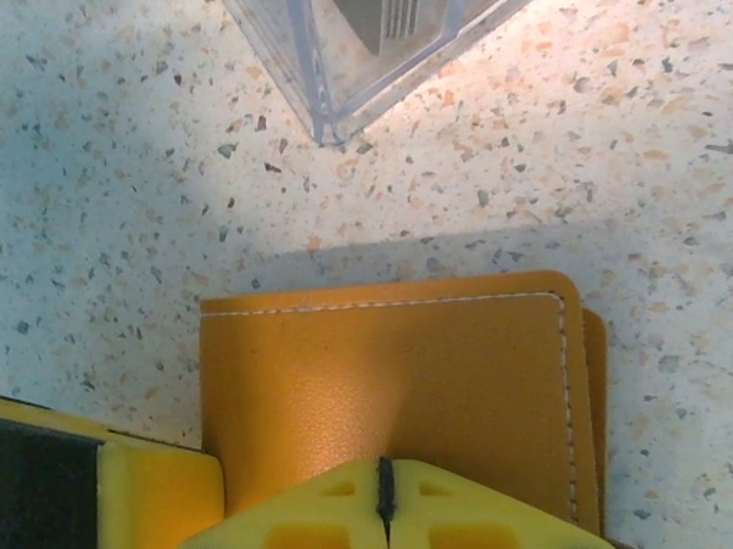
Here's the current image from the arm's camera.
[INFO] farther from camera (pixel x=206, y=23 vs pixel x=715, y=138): Pixel x=206, y=23
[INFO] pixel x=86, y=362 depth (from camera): 136 mm
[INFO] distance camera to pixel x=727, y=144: 95 mm
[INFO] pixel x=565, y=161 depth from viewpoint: 103 mm
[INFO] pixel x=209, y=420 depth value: 111 mm
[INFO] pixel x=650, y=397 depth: 98 mm
